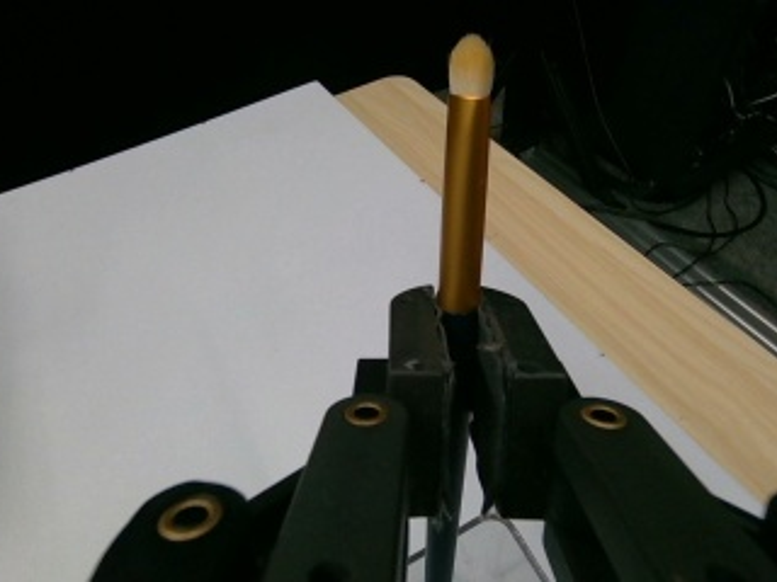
longest side of the makeup brush @ [460, 292]:
46mm.
